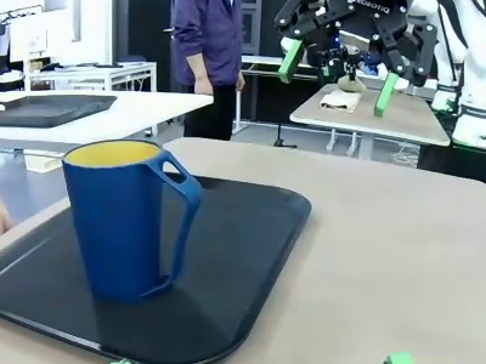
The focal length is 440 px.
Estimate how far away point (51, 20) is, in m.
3.434
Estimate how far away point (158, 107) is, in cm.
114.1
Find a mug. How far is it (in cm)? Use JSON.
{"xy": [123, 217], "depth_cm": 31.3}
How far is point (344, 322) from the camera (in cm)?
34.7
